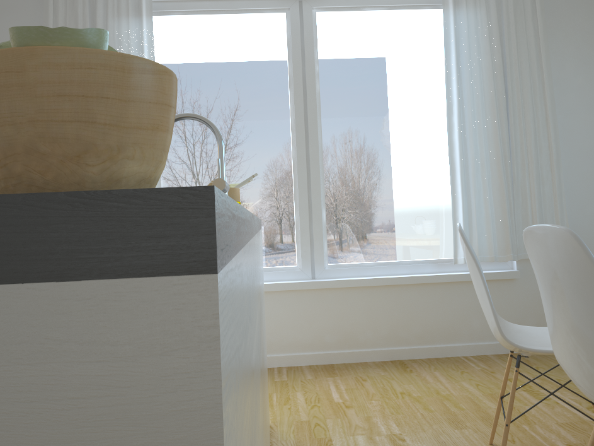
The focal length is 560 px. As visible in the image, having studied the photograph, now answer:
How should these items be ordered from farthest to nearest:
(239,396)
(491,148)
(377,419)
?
1. (491,148)
2. (377,419)
3. (239,396)

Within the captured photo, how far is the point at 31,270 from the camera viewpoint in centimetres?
25

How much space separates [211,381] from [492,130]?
12.2 feet

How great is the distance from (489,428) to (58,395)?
2553 mm

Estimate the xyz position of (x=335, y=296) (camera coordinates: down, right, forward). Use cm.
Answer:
(48, 25, 370)

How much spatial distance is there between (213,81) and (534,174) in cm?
223

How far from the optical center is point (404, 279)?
368cm

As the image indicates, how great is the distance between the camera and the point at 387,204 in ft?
12.5

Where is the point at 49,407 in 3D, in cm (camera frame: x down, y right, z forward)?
(8, -11, 25)

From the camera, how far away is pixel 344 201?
380 cm

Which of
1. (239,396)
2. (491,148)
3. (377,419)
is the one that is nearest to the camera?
(239,396)

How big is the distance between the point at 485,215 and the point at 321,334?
1324 millimetres

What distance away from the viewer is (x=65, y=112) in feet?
1.56

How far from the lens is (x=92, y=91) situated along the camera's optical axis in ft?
1.58

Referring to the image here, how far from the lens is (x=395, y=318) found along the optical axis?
146 inches

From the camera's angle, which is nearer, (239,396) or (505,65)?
(239,396)

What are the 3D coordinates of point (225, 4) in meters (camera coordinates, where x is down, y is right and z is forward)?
(-1.49, -0.48, 3.72)

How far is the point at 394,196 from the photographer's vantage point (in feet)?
12.5

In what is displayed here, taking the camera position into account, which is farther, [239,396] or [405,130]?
[405,130]

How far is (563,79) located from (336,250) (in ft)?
6.39

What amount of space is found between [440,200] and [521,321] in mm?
960

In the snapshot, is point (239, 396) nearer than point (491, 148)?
Yes

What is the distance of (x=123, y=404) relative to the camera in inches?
9.8
